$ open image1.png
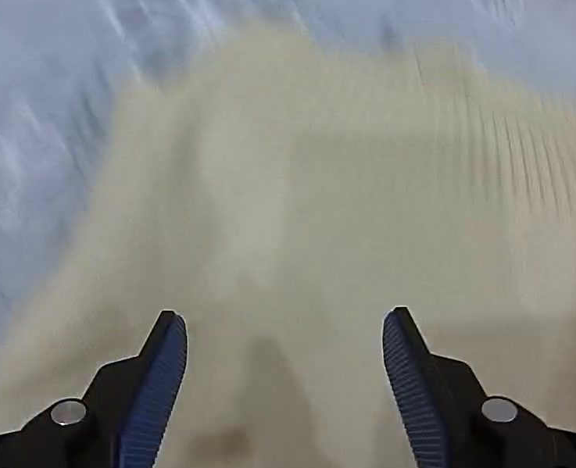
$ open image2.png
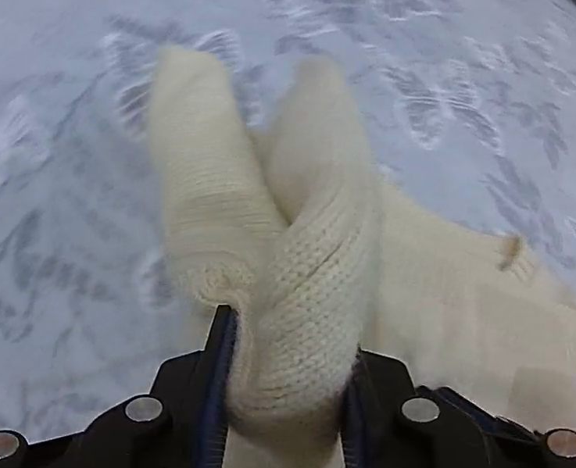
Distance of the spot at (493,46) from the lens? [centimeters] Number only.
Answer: 56.9
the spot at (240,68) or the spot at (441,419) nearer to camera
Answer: spot at (441,419)
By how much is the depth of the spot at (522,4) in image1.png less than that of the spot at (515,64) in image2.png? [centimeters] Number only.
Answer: 25.4
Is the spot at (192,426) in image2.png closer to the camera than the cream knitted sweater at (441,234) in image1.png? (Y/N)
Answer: Y.
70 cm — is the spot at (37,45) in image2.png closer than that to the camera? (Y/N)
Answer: Y.
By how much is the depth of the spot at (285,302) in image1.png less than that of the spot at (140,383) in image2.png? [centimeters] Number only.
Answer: 4.1
